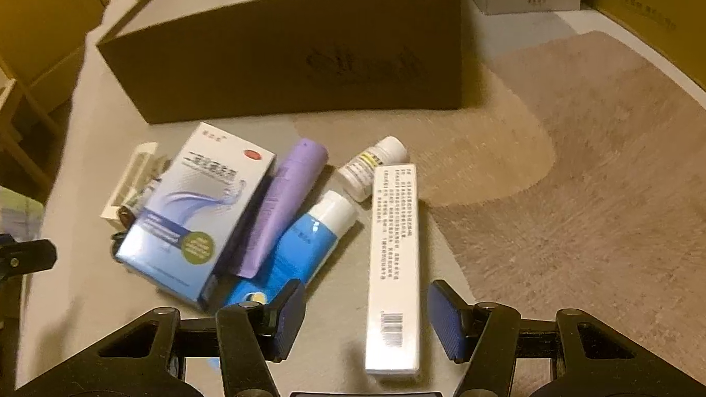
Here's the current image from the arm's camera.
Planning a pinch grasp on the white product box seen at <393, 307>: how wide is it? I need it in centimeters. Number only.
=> 2.6
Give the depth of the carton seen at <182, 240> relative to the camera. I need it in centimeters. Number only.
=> 22.4
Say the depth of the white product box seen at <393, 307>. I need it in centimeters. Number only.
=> 18.8
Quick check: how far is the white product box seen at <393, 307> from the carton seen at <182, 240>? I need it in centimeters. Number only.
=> 13.8
